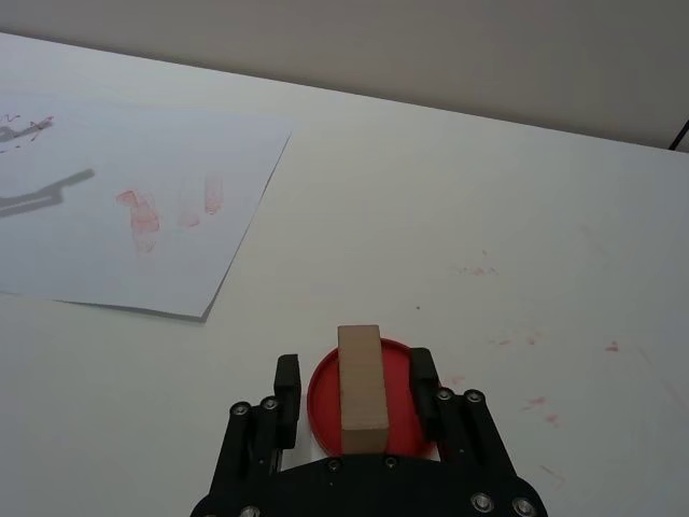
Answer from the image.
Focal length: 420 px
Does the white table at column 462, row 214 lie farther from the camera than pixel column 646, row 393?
yes

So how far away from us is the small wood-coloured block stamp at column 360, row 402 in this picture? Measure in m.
0.152 m

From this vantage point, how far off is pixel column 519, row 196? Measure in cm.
30.9 cm

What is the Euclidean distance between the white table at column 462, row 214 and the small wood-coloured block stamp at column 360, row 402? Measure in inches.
7.2 in

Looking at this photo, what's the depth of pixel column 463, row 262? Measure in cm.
26.8 cm

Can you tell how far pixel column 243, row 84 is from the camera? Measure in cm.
39.5 cm

